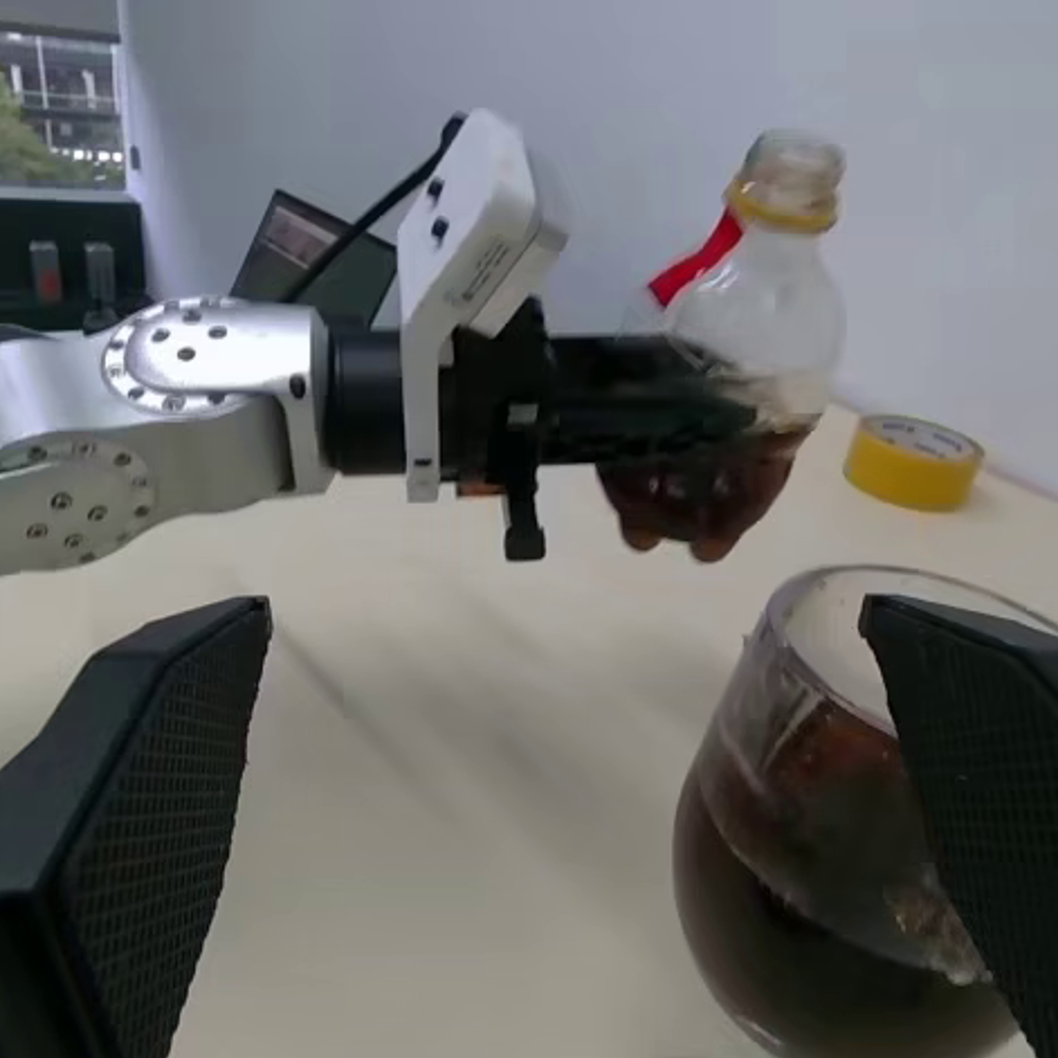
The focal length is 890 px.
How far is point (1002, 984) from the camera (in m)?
0.077
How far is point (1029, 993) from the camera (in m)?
0.074
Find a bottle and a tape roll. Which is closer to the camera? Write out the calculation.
Bottle: at (749, 335), depth ≈ 27.1 cm
Tape roll: at (915, 457), depth ≈ 62.5 cm
Comparison: 27.1 < 62.5
Closer to the camera: bottle
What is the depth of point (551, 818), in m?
0.343
